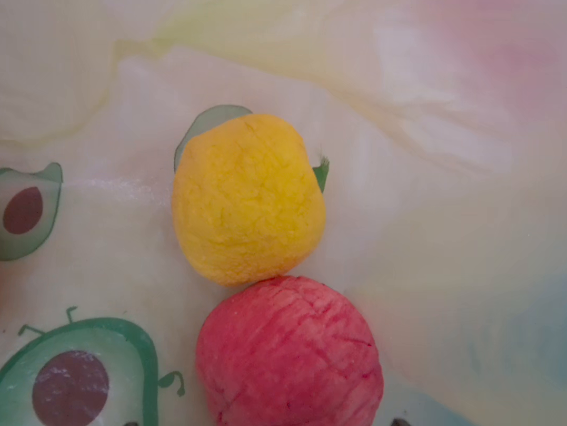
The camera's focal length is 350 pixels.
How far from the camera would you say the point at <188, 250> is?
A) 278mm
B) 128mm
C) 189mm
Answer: B
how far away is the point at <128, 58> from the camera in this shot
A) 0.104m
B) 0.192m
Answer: B
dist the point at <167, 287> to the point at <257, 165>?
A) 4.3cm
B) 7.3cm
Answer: B
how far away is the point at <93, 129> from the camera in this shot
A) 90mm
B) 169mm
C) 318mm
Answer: B
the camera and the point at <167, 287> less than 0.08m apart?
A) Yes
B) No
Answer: B
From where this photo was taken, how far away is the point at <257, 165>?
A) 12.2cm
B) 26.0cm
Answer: A
